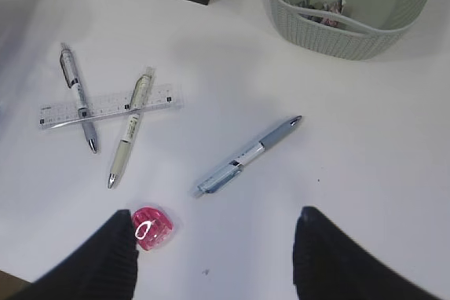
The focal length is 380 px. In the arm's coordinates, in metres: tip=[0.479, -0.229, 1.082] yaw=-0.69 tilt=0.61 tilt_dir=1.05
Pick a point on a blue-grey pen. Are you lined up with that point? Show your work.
Blue-grey pen: pixel (231, 170)
Going straight down, the gripper lands at: (239, 208)
Offset right in the image: about -0.007 m
Offset up in the image: about 0.040 m
Image right, in the arm's axes = (cos(yaw), sin(yaw)) = (cos(-0.69), sin(-0.69)) = (0.771, -0.637)
Image up, in the arm's axes = (-sin(yaw), cos(yaw)) = (0.637, 0.771)
Move = offset right * image right + offset up * image up = -0.007 * (0.771, -0.637) + 0.040 * (0.637, 0.771) = (0.020, 0.035) m
New position = tip + move = (0.479, -0.229) + (0.020, 0.035) = (0.499, -0.194) m
Length of the move = sqrt(0.020^2 + 0.035^2) = 0.040 m
Lined up (within 0.02 m)? 0.040 >= 0.02, so no
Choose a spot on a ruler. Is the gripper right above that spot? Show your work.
Ruler: pixel (61, 114)
Going straight down, the gripper lands at: (239, 208)
Offset right in the image: about -0.205 m
Offset up in the image: about 0.112 m
Image right, in the arm's axes = (cos(yaw), sin(yaw)) = (cos(-0.69), sin(-0.69)) = (0.771, -0.637)
Image up, in the arm's axes = (-sin(yaw), cos(yaw)) = (0.637, 0.771)
Move = offset right * image right + offset up * image up = -0.205 * (0.771, -0.637) + 0.112 * (0.637, 0.771) = (-0.087, 0.217) m
New position = tip + move = (0.479, -0.229) + (-0.087, 0.217) = (0.392, -0.012) m
Length of the move = sqrt((-0.087)^2 + 0.217^2) = 0.234 m
Lined up (within 0.02 m)? 0.234 >= 0.02, so no
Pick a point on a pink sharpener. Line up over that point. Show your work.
Pink sharpener: pixel (152, 224)
Going straight down, the gripper lands at: (239, 208)
Offset right in the image: about -0.089 m
Offset up in the image: about -0.014 m
Image right, in the arm's axes = (cos(yaw), sin(yaw)) = (cos(-0.69), sin(-0.69)) = (0.771, -0.637)
Image up, in the arm's axes = (-sin(yaw), cos(yaw)) = (0.637, 0.771)
Move = offset right * image right + offset up * image up = -0.089 * (0.771, -0.637) + (-0.014) * (0.637, 0.771) = (-0.078, 0.046) m
New position = tip + move = (0.479, -0.229) + (-0.078, 0.046) = (0.401, -0.183) m
Length of the move = sqrt((-0.078)^2 + 0.046^2) = 0.091 m
Already lined up (within 0.02 m)? 0.091 >= 0.02, so no
